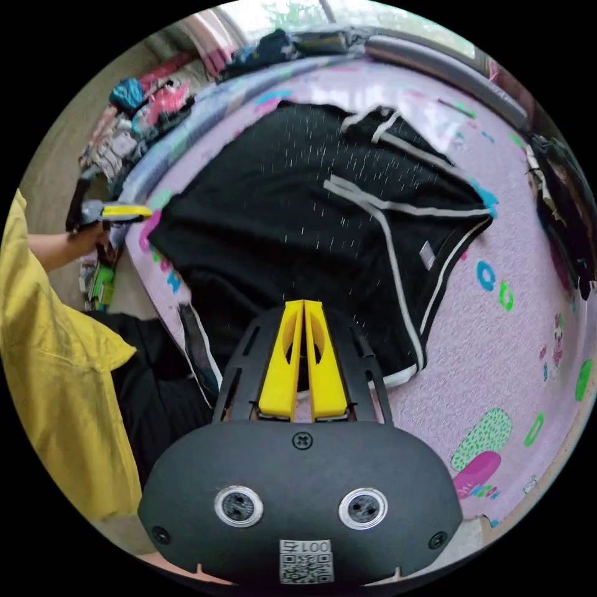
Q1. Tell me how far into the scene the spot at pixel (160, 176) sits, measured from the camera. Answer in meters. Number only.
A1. 0.361

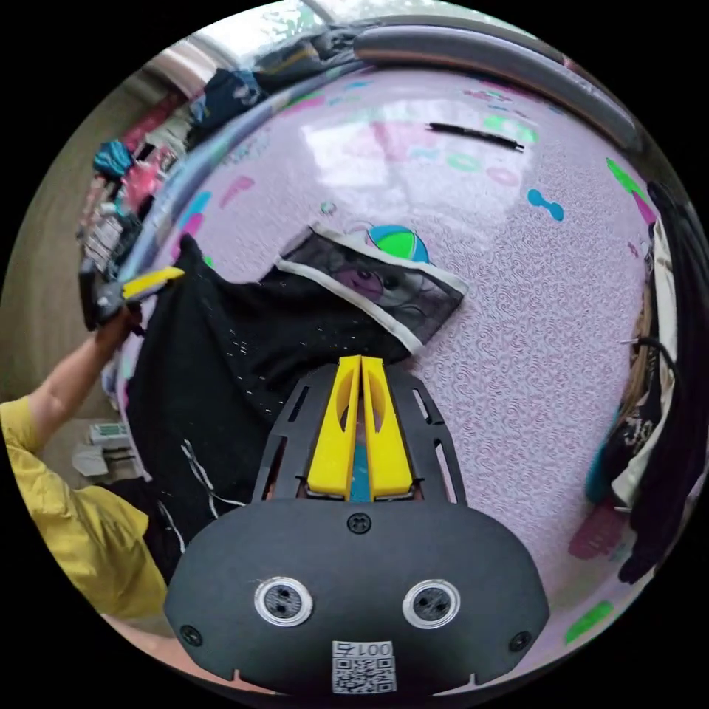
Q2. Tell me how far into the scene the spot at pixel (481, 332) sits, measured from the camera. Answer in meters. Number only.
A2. 0.154

